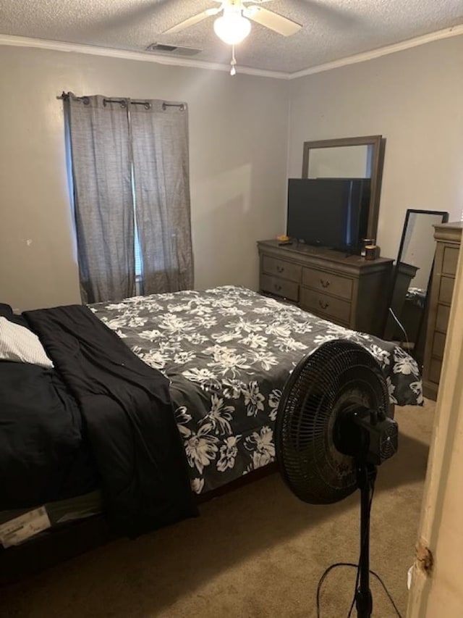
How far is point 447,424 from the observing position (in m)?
0.46

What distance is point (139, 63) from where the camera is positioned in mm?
3670

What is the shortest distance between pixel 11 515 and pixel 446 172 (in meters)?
3.37

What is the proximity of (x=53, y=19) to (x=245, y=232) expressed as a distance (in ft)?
7.93

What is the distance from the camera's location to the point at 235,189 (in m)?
4.41

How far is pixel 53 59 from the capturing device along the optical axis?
3367 mm

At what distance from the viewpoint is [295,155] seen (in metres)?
4.55

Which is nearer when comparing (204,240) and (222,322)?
(222,322)

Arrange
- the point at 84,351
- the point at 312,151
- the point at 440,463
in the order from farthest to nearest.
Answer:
the point at 312,151 → the point at 84,351 → the point at 440,463

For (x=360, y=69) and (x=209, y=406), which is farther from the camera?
(x=360, y=69)

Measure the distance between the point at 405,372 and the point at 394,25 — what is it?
7.55 feet

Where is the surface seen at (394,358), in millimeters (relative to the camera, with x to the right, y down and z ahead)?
(869, 262, 2357)

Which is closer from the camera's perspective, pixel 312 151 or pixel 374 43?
pixel 374 43

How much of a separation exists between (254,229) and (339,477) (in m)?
3.78

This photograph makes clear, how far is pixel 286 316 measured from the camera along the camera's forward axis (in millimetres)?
2814

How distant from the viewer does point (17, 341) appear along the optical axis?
2.08 metres

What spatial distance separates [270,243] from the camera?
4.48 m

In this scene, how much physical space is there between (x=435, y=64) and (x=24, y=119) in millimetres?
3074

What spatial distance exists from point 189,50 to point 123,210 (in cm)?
139

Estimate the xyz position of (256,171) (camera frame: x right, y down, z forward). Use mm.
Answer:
(253, -1395, 4492)

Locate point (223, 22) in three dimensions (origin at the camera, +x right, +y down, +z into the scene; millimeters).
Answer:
(-41, -1421, 2201)

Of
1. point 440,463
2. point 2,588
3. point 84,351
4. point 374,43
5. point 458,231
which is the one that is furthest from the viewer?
point 374,43

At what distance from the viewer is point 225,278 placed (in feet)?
15.1
